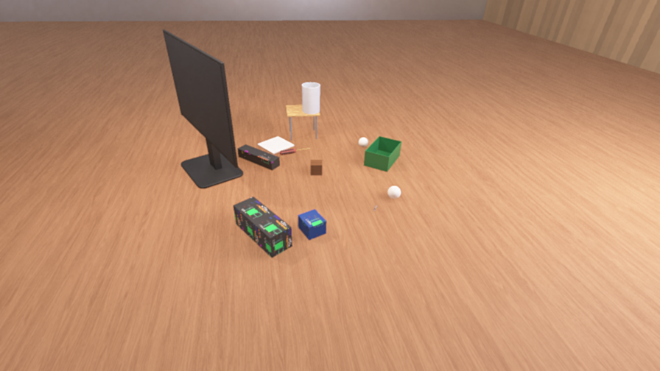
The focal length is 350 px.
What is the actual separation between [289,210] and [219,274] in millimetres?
312

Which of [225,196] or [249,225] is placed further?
[225,196]

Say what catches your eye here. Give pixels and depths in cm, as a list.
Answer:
- monitor (204, 111): 115.1 cm
- box (263, 226): 95.1 cm

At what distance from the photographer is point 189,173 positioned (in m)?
1.279

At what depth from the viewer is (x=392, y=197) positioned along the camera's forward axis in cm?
118.0

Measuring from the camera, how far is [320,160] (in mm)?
1314

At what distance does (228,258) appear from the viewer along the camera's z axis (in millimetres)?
951

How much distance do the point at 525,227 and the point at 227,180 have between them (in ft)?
3.243

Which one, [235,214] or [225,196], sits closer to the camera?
[235,214]

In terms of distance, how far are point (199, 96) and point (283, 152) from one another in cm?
39.5

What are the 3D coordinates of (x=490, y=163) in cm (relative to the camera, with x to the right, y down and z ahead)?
(64.5, -9.0, 142.2)

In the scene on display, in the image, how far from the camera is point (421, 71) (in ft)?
8.146

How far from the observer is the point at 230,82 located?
2183mm

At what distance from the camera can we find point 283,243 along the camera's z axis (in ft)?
3.147

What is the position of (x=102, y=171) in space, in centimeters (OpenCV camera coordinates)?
(-83.0, -5.0, 129.1)

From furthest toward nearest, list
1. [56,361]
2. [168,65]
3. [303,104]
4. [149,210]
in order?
[168,65], [303,104], [149,210], [56,361]

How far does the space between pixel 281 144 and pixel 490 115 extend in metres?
1.111

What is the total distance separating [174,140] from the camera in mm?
1514
